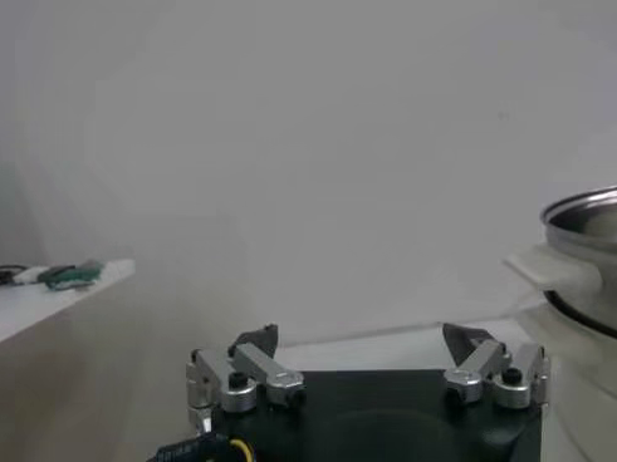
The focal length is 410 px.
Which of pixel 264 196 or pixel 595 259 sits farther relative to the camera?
pixel 264 196

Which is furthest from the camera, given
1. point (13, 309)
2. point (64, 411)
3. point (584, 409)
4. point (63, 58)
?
point (64, 411)

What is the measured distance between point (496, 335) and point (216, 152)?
1.711 ft

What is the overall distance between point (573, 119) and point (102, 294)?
2.695 feet

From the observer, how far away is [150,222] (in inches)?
27.83

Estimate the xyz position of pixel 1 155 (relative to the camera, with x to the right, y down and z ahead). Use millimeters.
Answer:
(-500, -124, 712)

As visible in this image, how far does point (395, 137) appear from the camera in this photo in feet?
2.06

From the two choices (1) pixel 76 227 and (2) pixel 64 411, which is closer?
(1) pixel 76 227

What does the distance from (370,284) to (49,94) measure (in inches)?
23.36

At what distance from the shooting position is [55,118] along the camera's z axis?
687mm

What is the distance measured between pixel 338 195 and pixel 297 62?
0.21m

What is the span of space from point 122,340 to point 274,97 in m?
0.51

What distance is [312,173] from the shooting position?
2.154 feet

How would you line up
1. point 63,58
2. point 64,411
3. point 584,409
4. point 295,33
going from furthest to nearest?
point 64,411, point 63,58, point 295,33, point 584,409

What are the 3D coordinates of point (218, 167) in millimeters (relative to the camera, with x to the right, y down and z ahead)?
(-143, -101, 672)

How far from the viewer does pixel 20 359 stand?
0.80 meters

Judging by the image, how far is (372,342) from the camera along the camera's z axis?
66.8 cm

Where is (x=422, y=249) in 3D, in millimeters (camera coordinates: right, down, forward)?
(187, 29, 660)

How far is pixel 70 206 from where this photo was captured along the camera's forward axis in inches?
28.26

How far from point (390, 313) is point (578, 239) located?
418 millimetres

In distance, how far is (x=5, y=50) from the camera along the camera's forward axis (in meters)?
0.67

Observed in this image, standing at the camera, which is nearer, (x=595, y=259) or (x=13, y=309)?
(x=595, y=259)

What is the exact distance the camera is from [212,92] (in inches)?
25.51
